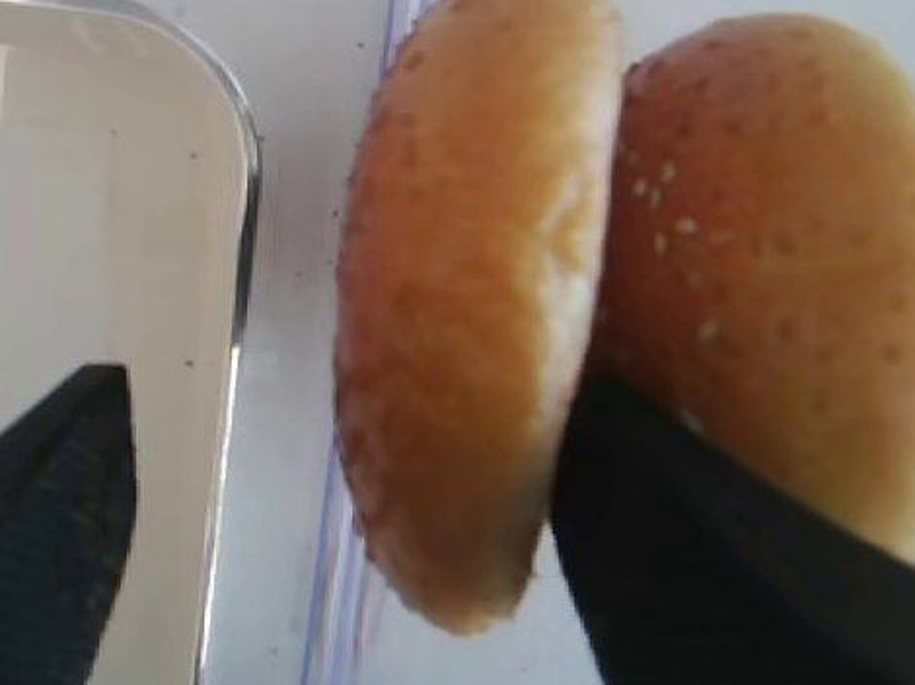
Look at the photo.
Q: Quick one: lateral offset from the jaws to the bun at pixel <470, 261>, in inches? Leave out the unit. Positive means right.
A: 0.5
